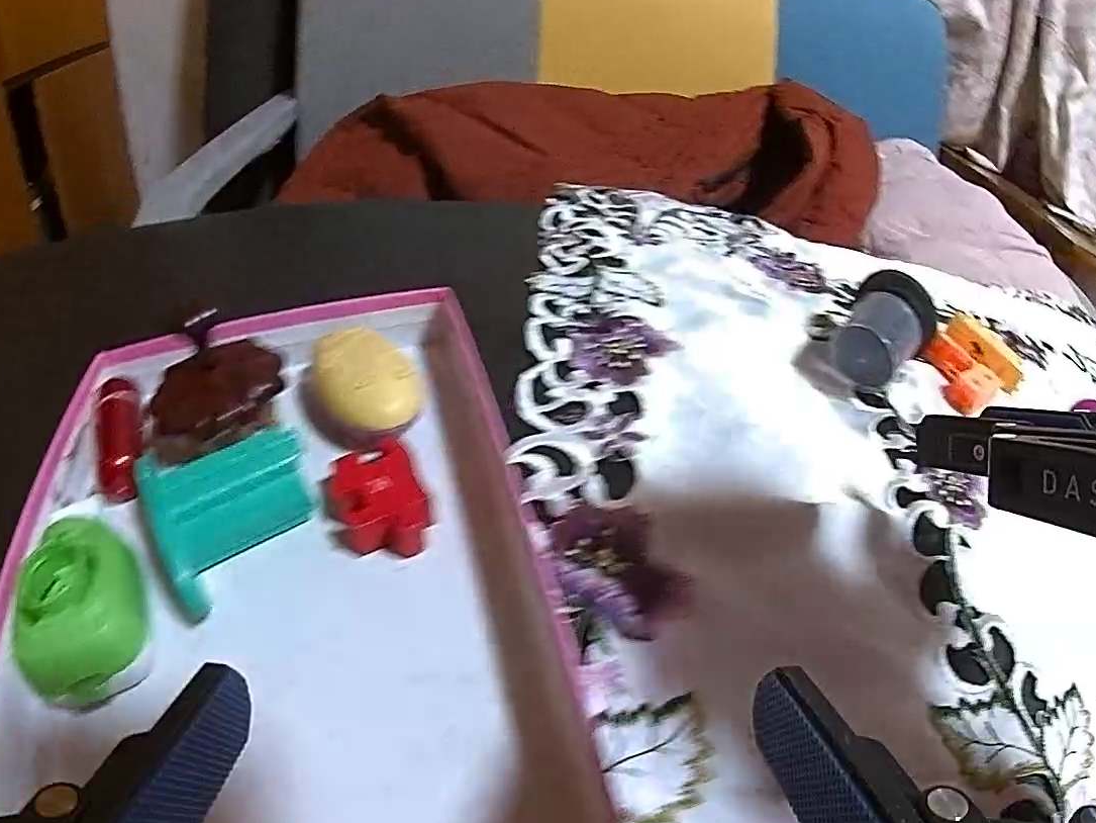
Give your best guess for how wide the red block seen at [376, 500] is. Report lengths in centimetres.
3.5 centimetres
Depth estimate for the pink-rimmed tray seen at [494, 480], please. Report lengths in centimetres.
22.1 centimetres
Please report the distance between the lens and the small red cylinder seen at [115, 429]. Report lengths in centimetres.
23.9 centimetres
